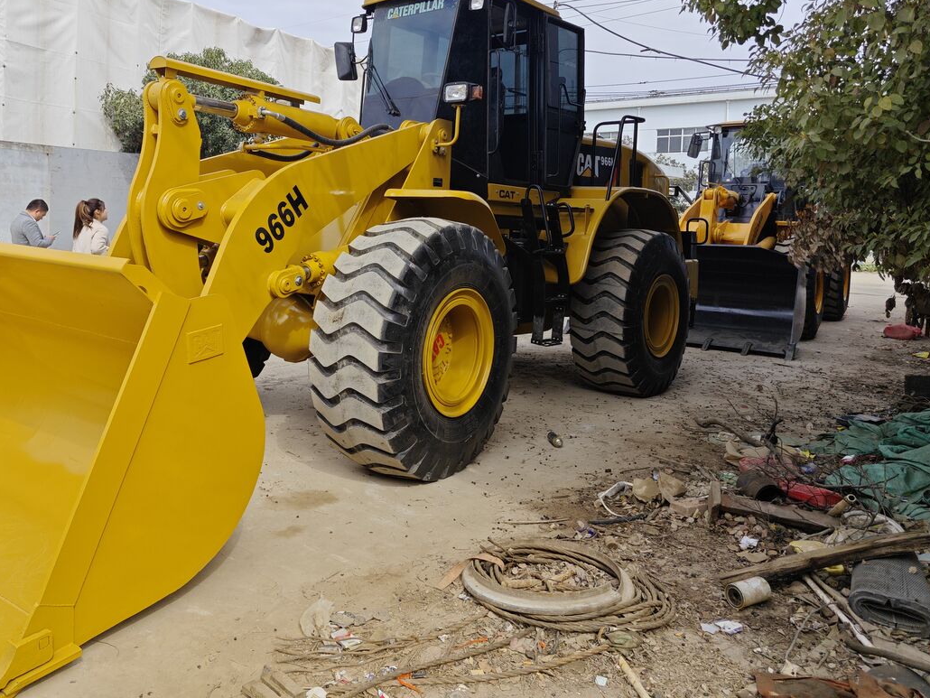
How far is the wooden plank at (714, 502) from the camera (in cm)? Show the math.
Opposite edges: (715, 480), (713, 524)
True span ≈ 22.3 cm
Span in pixels = √((715 - 713)² + (524 - 480)²) = 44 px
Focal length ≈ 760 px
Depth = focal length × true span / span in pixels = 760 × 22.3 / 44 = 385.2 cm
